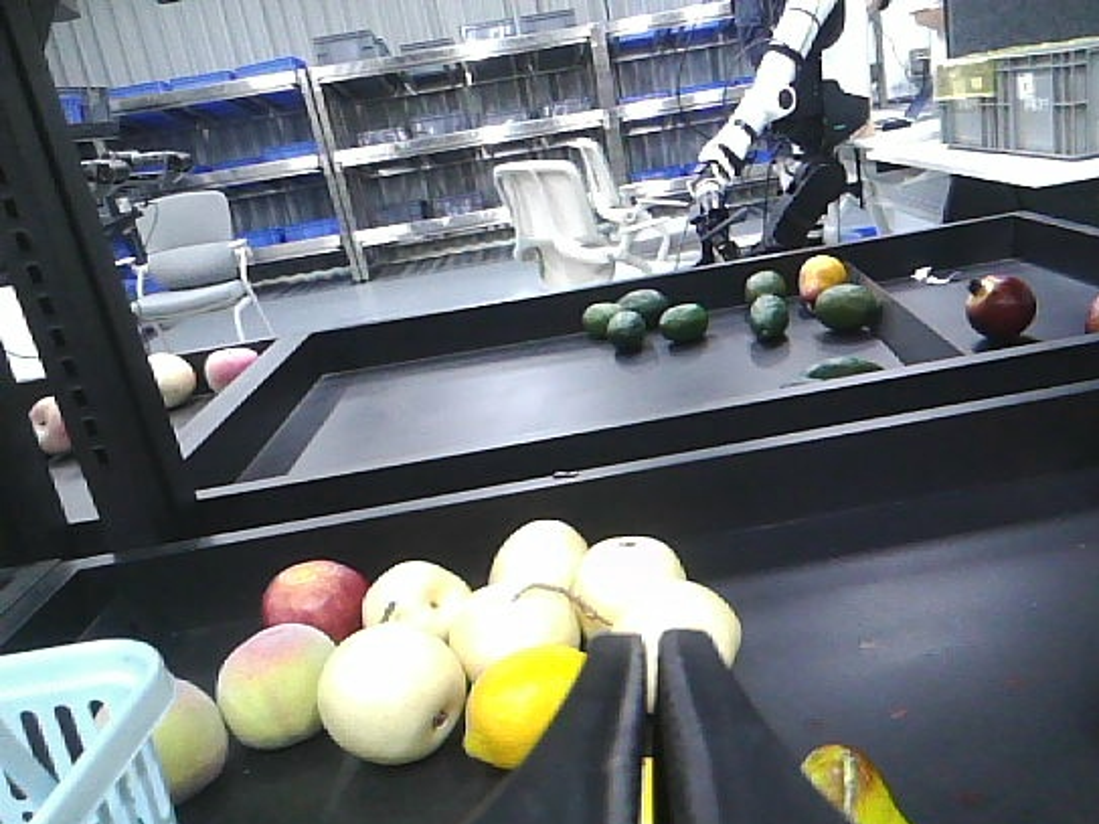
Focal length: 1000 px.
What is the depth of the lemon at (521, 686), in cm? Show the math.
Actual size ≈ 7.6 cm
Edges: (478, 758), (547, 644)
Size in pixels = √((547 - 478)² + (758 - 644)²) = 133 px
Depth = focal length · actual size / size in pixels = 1000 · 7.6 / 133 = 57.1 cm
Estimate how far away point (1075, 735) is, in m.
0.55
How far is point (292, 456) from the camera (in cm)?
121.9
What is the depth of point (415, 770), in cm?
61.5
